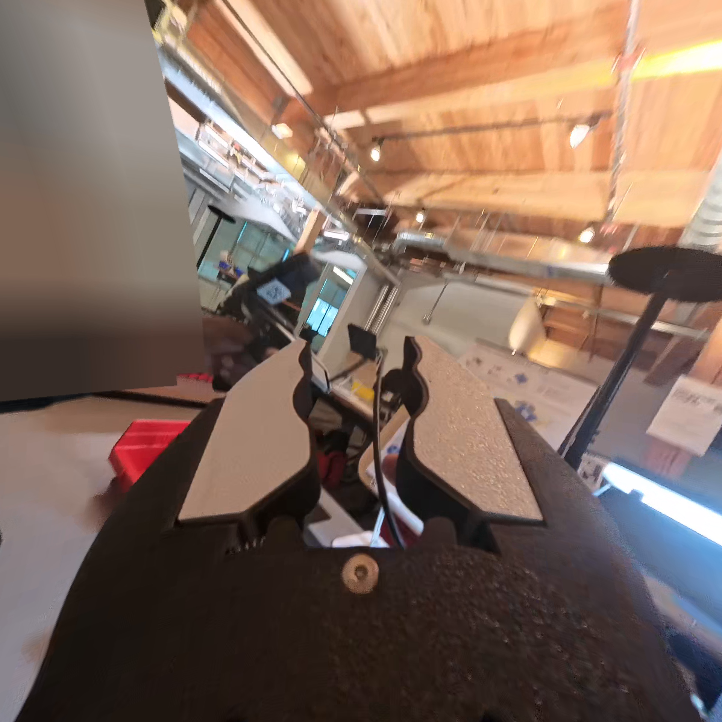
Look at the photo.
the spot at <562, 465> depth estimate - 7 cm
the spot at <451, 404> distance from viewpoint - 9 cm
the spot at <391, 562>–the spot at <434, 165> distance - 443 cm
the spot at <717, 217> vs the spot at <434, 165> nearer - The spot at <717, 217>
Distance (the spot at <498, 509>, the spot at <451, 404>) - 3 cm
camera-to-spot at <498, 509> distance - 6 cm
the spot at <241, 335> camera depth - 35 cm
